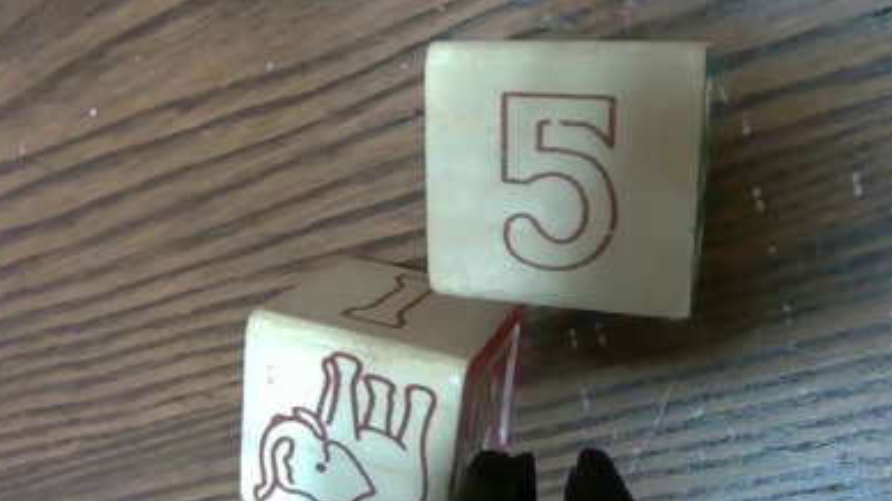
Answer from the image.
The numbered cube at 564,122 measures 30 mm across.
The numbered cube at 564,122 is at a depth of 79 mm.
